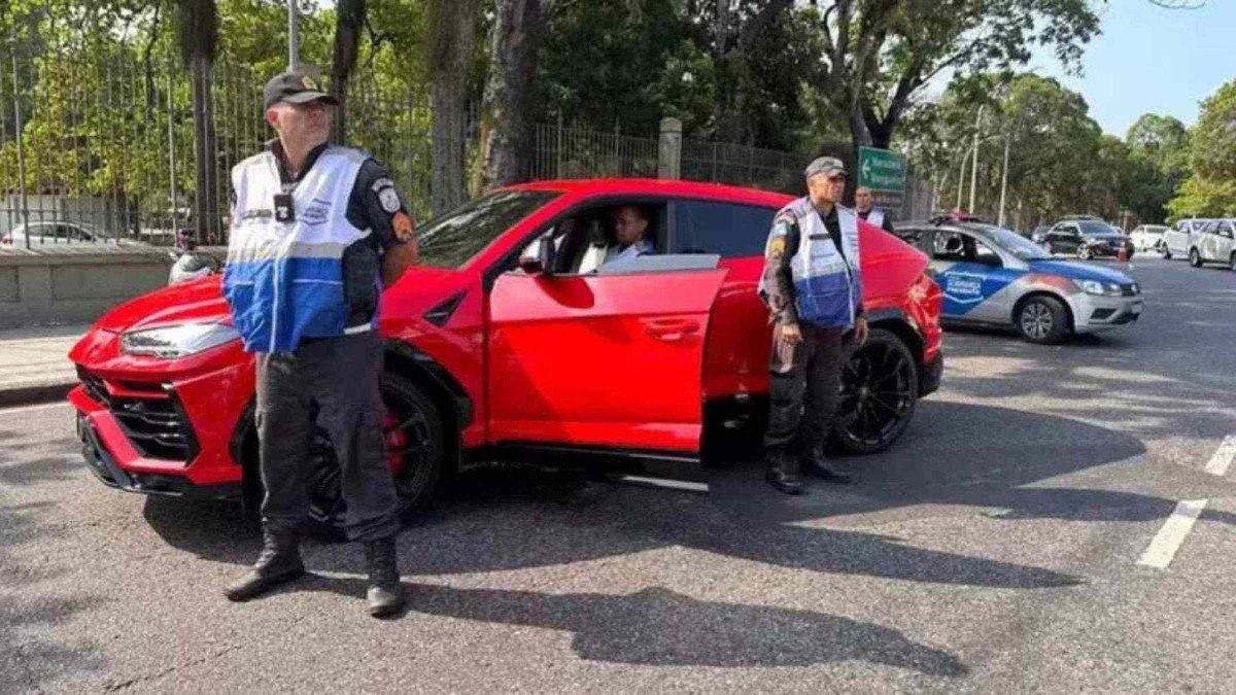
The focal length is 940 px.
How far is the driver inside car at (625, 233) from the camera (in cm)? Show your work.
Edges: (626, 205), (626, 262)
Actual span ~ 30.6 cm
Span in the image = 262 - 205 = 57 px
Depth = focal length * actual span / span in the image = 940 * 30.6 / 57 = 504.6 cm
